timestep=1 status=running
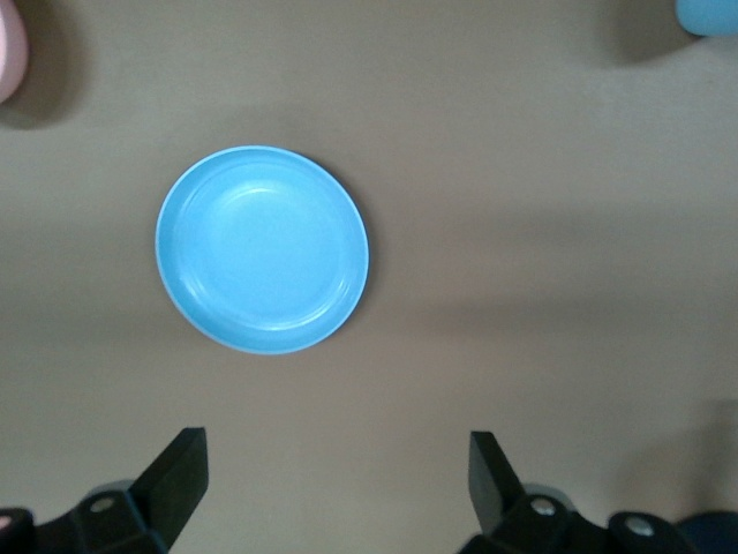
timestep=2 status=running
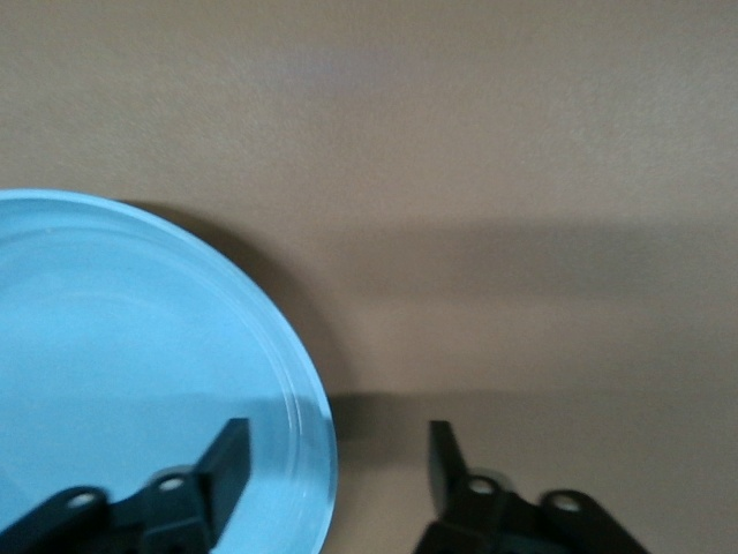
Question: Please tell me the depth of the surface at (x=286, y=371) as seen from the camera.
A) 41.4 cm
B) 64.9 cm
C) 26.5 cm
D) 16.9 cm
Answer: D

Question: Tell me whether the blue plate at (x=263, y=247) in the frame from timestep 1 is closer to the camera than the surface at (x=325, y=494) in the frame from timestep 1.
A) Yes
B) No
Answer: A

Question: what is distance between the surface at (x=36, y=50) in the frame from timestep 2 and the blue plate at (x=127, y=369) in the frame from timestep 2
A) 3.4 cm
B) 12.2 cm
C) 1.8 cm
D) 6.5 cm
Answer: B

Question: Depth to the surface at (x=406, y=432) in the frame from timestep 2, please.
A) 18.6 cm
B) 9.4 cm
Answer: A

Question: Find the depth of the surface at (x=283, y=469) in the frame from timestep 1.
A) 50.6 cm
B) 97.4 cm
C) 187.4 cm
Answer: A

